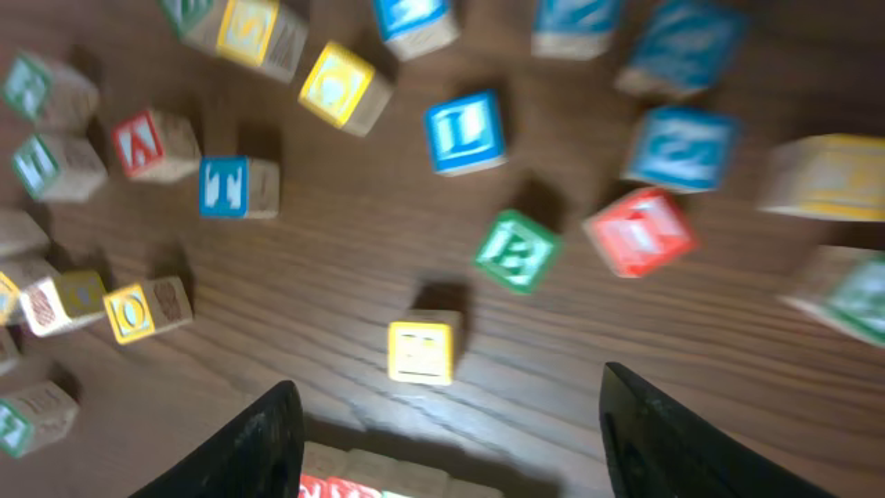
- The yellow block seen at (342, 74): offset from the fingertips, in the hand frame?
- left: 1.9 inches / up: 2.3 inches / forward: 6.3 inches
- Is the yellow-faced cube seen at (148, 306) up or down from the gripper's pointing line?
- down
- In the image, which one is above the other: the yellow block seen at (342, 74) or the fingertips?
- the yellow block seen at (342, 74)
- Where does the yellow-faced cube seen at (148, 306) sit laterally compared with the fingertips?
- left: 6.6 inches
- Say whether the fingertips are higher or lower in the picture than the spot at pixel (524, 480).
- higher
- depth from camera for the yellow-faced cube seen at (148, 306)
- 10.1 inches
